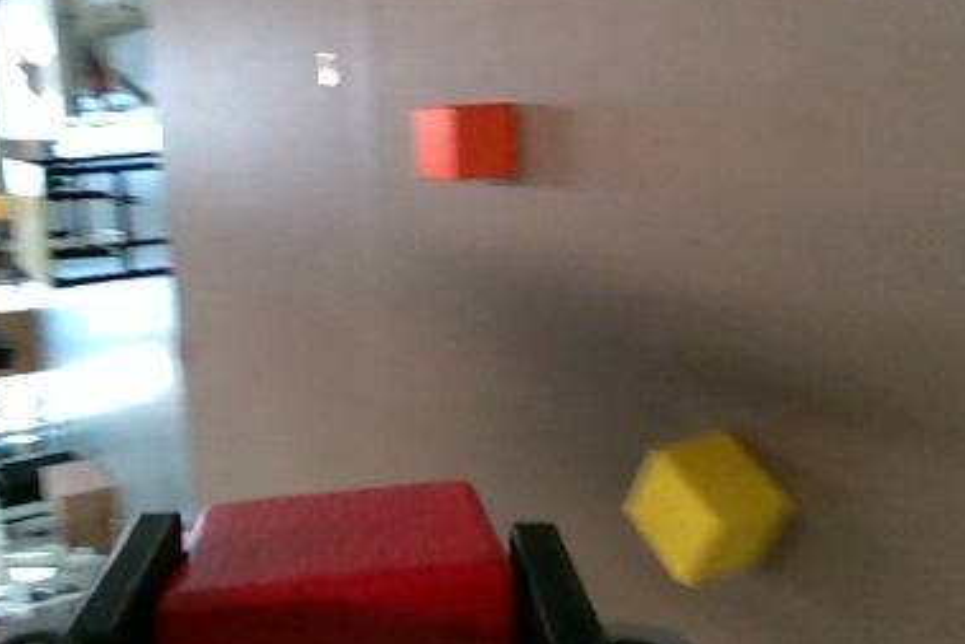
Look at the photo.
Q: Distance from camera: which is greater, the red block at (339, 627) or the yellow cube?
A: the yellow cube
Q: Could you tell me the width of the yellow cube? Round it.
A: about 7 centimetres
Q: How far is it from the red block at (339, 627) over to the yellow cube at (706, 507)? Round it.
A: about 37 centimetres
